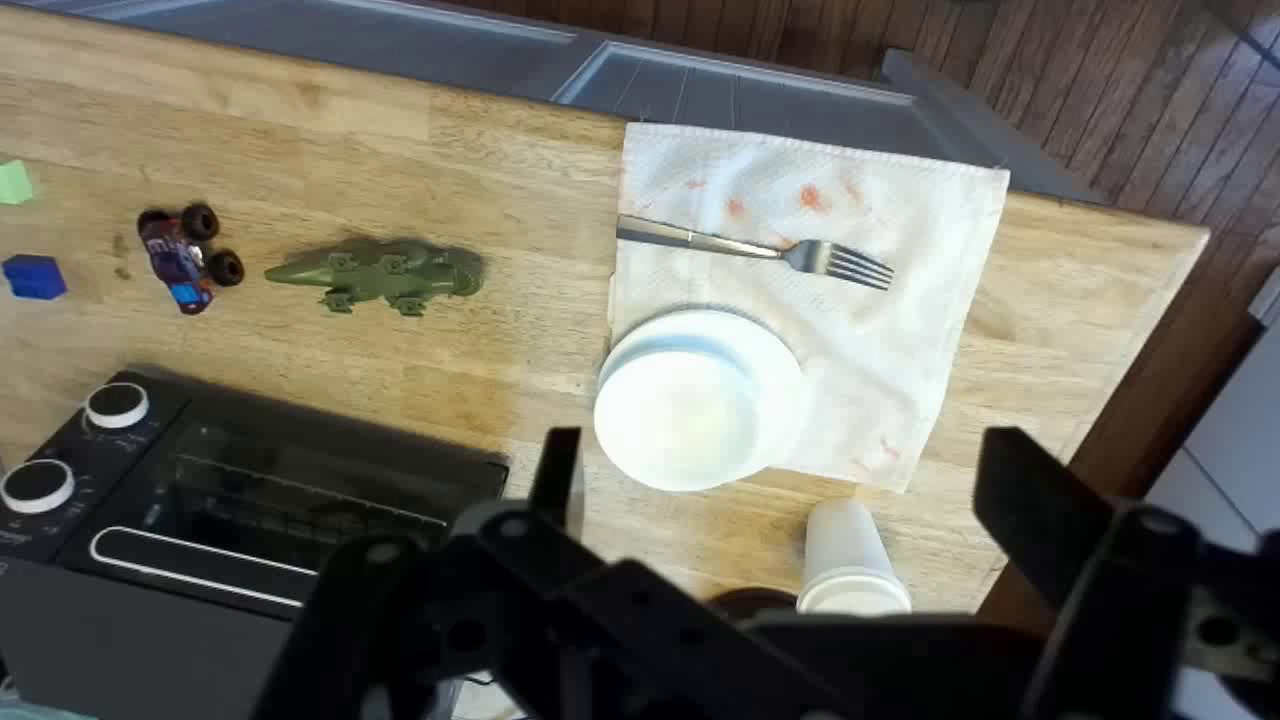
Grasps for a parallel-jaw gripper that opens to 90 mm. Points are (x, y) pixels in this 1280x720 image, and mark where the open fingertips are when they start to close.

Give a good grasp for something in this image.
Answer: [[179, 206], [227, 303]]

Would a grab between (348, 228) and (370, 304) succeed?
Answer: Yes

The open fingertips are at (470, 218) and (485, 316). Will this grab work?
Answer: No

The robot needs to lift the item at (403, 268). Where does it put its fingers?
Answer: [[386, 217], [394, 315]]

